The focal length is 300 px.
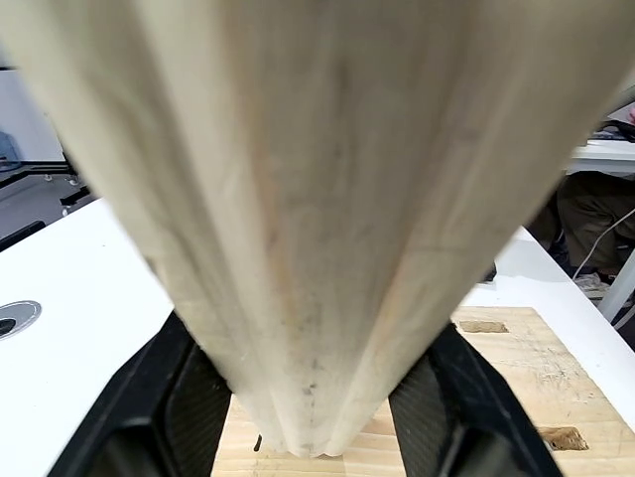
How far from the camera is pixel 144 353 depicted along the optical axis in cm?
6.2

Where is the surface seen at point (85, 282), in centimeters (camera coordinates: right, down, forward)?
(-26.8, 2.6, 34.8)

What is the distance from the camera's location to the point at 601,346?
27.8 centimetres

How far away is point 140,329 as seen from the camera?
0.948 feet

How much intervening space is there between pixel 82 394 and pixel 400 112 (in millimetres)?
300

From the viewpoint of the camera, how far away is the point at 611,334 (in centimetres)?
29.1

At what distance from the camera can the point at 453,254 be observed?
0.157 ft

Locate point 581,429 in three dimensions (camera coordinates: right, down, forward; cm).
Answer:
(14.7, 9.4, 16.5)

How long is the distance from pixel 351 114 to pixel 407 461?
71 mm

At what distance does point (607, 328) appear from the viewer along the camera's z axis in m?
0.297

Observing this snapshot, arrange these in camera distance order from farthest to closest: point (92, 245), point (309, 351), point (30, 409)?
point (92, 245)
point (30, 409)
point (309, 351)

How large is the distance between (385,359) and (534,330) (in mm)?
219

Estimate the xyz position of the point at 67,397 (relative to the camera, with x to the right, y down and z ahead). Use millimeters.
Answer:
(-192, 106, 230)

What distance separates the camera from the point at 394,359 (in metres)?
0.062

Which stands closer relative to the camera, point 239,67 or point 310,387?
point 239,67

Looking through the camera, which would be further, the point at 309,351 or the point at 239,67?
the point at 309,351

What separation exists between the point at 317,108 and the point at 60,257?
0.484 meters

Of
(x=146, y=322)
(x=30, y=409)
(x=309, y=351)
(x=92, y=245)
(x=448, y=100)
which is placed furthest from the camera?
(x=92, y=245)

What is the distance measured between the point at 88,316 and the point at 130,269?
0.266 feet

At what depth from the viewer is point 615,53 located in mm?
39

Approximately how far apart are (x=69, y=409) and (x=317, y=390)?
25.3 centimetres

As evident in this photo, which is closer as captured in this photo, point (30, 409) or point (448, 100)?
point (448, 100)

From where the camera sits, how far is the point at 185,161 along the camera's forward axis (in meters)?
0.044
